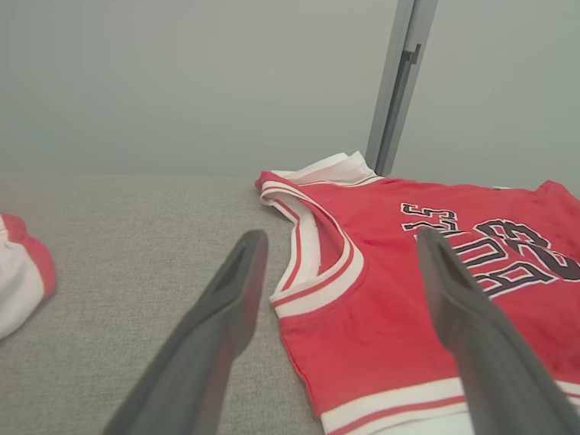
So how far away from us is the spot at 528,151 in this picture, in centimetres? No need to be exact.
77
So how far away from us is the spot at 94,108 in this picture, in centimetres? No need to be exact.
61
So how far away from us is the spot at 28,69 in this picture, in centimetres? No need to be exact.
57
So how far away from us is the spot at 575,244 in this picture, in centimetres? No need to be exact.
33
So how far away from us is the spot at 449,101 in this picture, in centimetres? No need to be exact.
70
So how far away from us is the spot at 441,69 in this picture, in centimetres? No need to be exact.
66
